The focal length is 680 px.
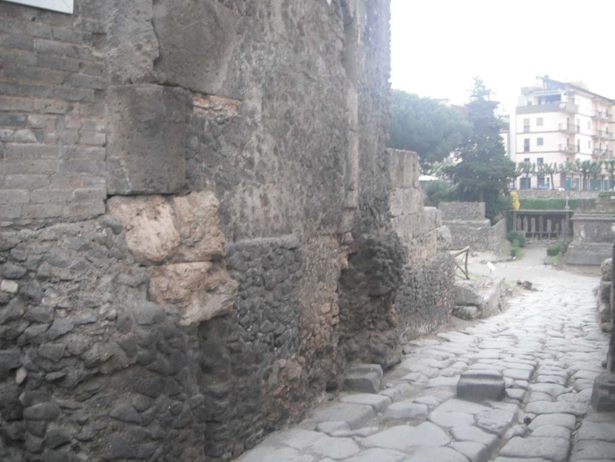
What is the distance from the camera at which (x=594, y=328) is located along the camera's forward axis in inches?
394

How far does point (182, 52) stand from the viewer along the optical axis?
3.85 m

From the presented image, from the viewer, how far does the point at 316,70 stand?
552cm

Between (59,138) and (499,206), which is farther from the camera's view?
(499,206)

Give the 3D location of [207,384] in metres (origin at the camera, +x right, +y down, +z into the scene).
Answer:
(-0.62, 0.96, 4.25)

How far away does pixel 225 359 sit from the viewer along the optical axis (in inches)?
169

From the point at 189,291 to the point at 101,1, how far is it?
1.64 meters

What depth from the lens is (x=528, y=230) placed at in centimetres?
3828

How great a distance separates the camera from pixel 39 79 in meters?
3.43

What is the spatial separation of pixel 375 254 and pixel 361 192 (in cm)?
62

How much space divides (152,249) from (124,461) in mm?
1100

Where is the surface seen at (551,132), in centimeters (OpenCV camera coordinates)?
(2123, -856, 5953)

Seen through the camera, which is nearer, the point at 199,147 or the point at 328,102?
the point at 199,147

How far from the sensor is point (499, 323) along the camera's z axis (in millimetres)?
10547

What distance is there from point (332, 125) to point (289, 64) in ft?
3.07

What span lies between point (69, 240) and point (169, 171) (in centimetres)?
66

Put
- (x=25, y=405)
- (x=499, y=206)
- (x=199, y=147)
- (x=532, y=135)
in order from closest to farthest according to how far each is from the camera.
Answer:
1. (x=25, y=405)
2. (x=199, y=147)
3. (x=499, y=206)
4. (x=532, y=135)

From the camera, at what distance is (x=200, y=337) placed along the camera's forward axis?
423cm

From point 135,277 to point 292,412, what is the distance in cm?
199

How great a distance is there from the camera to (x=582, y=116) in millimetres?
61094

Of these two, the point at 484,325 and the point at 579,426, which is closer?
the point at 579,426

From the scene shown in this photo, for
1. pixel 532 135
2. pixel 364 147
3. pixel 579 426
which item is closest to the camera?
pixel 579 426

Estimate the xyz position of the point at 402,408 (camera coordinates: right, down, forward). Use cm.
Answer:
(76, 143, 552)
